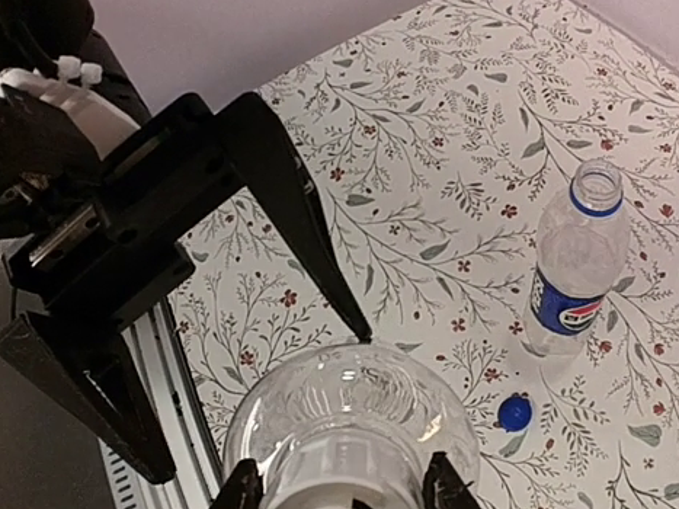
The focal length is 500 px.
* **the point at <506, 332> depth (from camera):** 0.440 m
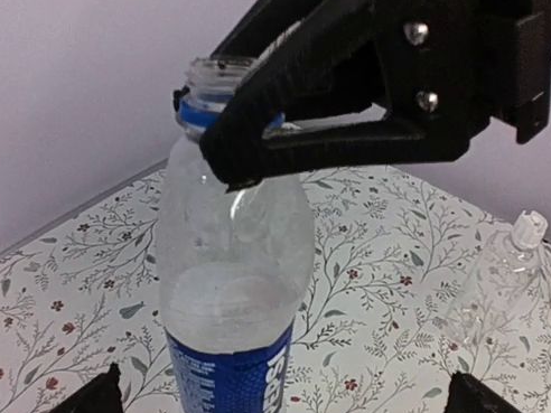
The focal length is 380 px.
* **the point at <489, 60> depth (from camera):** 0.091 m
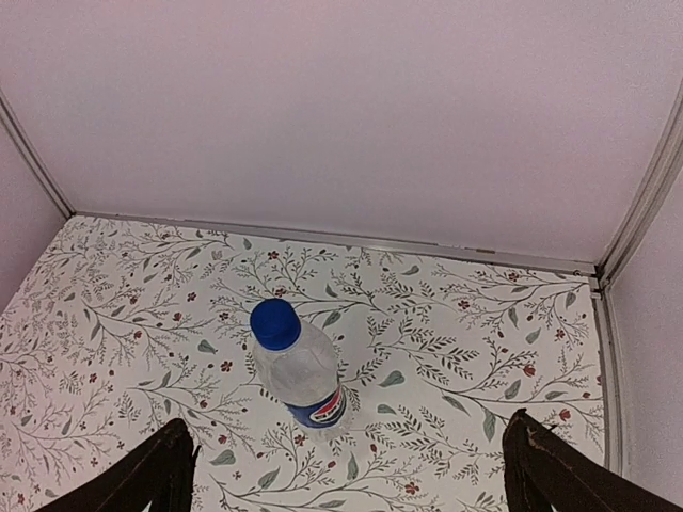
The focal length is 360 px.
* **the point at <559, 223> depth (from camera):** 0.467 m
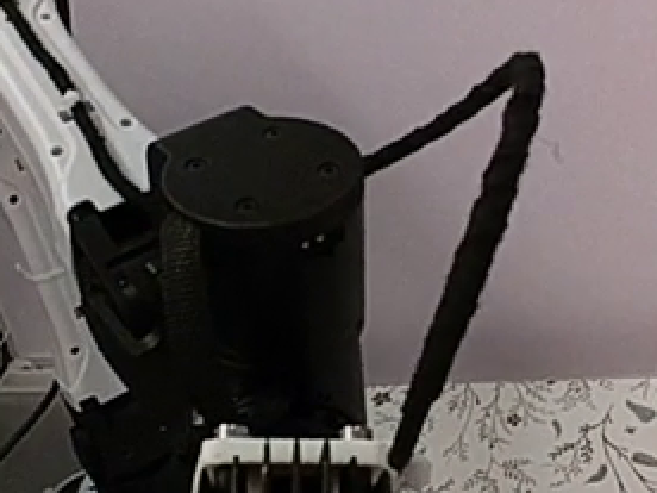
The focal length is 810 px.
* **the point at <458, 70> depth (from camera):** 0.651 m
